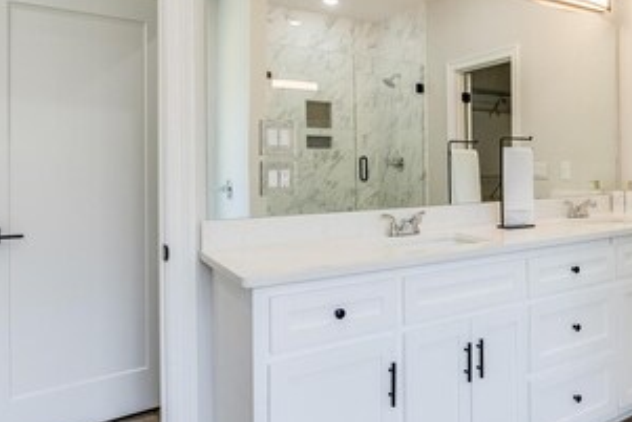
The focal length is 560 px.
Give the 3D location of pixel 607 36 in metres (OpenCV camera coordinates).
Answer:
(1.65, -0.99, 2.80)

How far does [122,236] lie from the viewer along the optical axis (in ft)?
9.46

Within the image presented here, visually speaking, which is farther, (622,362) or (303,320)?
(622,362)

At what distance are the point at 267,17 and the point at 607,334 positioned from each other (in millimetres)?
1839

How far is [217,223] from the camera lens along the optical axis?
2025 millimetres

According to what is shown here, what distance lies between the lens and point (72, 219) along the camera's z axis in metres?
2.79

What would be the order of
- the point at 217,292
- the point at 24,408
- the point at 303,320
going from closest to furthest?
the point at 303,320 < the point at 217,292 < the point at 24,408

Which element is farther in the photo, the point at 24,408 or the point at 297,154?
the point at 24,408

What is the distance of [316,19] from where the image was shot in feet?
7.08

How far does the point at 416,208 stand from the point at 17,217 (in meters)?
1.65

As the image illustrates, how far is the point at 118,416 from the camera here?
2.92 meters

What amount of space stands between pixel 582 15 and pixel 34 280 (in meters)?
2.89

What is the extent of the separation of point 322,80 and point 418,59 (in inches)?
18.7

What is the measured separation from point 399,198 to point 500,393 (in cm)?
86

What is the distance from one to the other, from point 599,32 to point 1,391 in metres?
3.25

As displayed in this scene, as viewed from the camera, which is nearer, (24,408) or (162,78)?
(162,78)

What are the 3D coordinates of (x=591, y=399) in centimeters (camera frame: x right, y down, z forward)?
(111, 77, 213)

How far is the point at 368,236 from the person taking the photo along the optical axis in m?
2.23

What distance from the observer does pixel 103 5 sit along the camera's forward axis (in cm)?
271

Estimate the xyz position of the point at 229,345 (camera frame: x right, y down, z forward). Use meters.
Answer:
(-0.22, 0.38, 1.79)

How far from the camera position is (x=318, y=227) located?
7.08ft

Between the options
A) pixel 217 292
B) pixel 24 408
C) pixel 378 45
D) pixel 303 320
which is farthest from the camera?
pixel 24 408

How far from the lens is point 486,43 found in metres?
2.46
